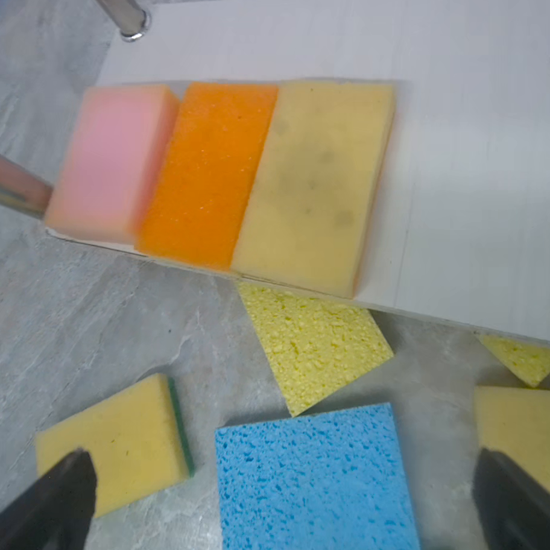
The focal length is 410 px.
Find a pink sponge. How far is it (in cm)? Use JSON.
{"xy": [116, 154], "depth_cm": 27.0}
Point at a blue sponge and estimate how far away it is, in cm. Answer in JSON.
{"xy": [312, 480], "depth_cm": 25.1}
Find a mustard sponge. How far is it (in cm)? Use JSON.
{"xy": [321, 339], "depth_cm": 27.4}
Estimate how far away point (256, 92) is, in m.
0.261
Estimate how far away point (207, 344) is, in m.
0.316
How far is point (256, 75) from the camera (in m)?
0.293
